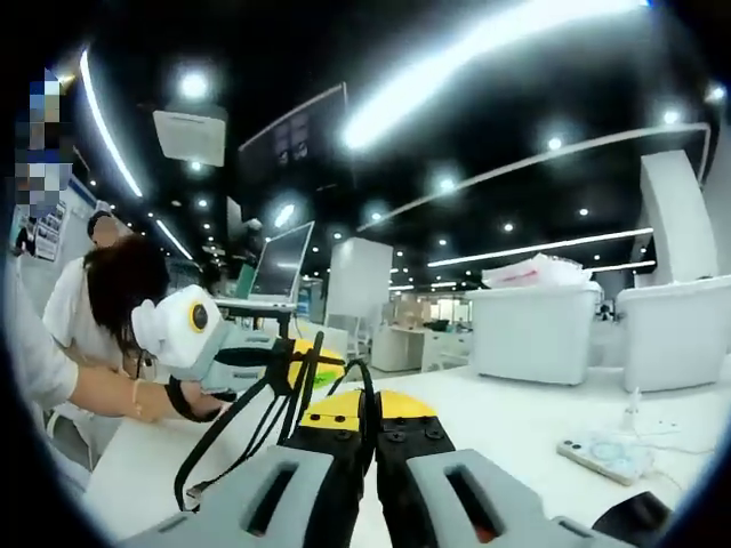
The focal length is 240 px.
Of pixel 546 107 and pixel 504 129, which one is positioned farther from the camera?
pixel 504 129

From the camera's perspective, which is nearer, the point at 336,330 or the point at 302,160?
the point at 302,160

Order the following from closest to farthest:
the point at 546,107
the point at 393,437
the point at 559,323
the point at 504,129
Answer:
the point at 393,437 < the point at 559,323 < the point at 546,107 < the point at 504,129

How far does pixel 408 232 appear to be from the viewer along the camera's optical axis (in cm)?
509.2

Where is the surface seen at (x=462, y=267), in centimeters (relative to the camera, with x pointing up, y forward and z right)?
(15.6, 546.4, 196.8)

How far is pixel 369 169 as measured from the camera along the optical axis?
3235 millimetres

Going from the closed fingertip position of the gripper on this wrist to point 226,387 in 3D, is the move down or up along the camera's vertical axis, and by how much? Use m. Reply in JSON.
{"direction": "down", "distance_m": 0.037}

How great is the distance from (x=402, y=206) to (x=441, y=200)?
0.669 m

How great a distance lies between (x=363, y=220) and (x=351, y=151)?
4223 millimetres

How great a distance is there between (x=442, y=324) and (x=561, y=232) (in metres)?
3.265

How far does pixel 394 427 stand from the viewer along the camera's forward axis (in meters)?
0.071

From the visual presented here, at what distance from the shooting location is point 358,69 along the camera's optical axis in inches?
60.55

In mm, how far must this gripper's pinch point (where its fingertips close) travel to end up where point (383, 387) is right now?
483

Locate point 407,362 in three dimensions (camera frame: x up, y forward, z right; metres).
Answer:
(-1.492, 3.885, 0.487)

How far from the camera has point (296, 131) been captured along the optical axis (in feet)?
2.224

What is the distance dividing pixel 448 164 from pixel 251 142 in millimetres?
2728

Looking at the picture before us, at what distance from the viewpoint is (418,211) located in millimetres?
4281

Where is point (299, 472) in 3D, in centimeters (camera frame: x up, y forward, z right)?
(-5.0, 4.4, -2.0)

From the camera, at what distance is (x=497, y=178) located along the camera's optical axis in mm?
3011

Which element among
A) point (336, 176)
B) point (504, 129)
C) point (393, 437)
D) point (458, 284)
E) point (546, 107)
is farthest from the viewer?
point (458, 284)

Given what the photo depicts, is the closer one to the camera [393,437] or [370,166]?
[393,437]

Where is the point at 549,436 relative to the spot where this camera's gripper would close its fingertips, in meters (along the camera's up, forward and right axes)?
(-0.187, 0.101, 0.244)

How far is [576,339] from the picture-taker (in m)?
0.444

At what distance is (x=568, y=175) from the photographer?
95.47 inches

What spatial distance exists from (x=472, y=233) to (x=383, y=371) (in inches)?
125.96

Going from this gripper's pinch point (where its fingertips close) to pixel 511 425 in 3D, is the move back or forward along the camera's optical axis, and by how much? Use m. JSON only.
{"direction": "forward", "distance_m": 0.173}

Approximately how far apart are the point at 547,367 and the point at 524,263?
0.306 meters
